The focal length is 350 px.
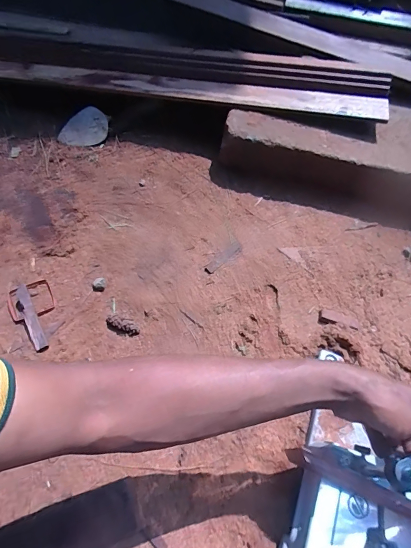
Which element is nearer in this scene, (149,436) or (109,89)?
(149,436)

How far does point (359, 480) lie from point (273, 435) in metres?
0.15

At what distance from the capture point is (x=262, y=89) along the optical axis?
0.73 metres

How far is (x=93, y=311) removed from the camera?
1.993 ft

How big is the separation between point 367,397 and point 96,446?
0.838 feet

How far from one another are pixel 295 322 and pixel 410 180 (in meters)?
0.37

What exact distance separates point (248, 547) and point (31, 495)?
0.992 ft

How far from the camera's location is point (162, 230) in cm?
69.9

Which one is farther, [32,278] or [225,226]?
[225,226]

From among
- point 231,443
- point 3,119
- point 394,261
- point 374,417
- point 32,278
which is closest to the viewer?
point 374,417

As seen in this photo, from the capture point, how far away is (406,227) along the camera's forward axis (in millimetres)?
730

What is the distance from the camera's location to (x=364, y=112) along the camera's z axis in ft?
2.29

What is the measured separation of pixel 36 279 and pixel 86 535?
0.40 metres

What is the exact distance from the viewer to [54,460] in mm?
508

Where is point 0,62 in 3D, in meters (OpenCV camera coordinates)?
(-0.445, -0.461, 0.742)

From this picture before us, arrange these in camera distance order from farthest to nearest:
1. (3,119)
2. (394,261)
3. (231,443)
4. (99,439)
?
(3,119) > (394,261) > (231,443) > (99,439)

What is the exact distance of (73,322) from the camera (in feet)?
1.96

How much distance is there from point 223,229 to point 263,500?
1.510 ft

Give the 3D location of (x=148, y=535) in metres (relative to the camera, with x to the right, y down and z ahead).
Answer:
(-0.076, 0.349, 0.473)

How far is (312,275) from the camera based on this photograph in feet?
2.16

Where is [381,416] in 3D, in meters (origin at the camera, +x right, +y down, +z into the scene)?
(0.169, 0.136, 0.339)

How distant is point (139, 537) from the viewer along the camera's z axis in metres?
0.47

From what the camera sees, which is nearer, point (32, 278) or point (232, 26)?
point (32, 278)
